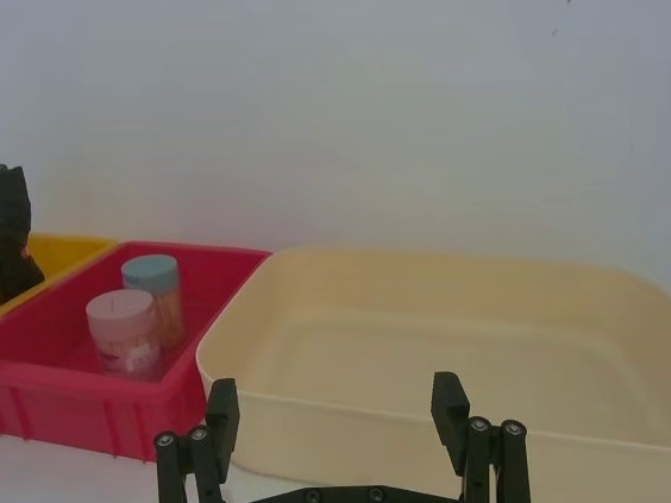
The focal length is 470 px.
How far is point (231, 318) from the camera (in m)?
0.375
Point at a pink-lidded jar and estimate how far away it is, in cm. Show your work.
Pixel: (120, 314)
Endpoints: (95, 339), (156, 332)
Apparent span = sqrt((156 - 95)**2 + (339 - 332)**2) = 61 px
Real span ~ 4.5 cm
Depth = focal length * real span / apparent span = 470 * 4.5 / 61 = 34.7 cm
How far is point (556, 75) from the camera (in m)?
0.424
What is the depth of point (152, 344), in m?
0.374
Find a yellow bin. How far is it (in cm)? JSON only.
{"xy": [57, 255], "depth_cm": 54.3}
